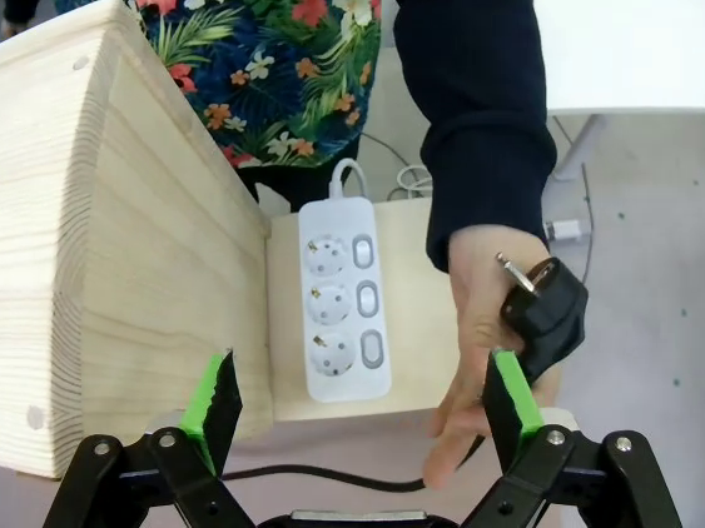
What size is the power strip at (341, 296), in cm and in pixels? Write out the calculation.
Real size: about 17.6 cm
Endpoints: (332, 198), (351, 400)
Size in the image = sqrt((351 - 332)^2 + (400 - 198)^2) = 203 px
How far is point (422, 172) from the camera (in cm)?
149.7
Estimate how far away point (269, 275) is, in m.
0.424
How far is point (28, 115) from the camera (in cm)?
15.2
